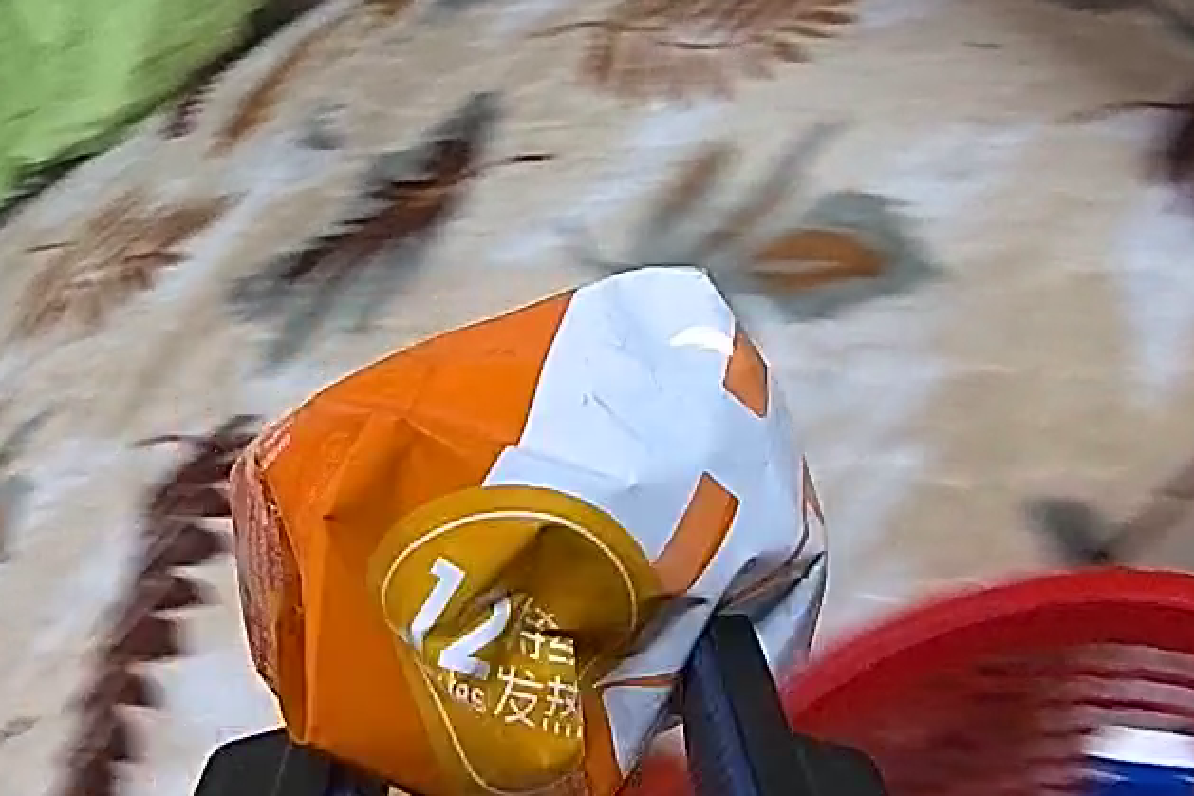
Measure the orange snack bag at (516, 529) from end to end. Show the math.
Physical span ≈ 4.7 cm
Opposite edges: (439, 335), (622, 792)
Span in pixels = √((622 − 439)² + (792 − 335)²) = 492 px
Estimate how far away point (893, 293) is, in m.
0.341
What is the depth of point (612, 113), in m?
0.503
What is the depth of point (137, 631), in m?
0.370
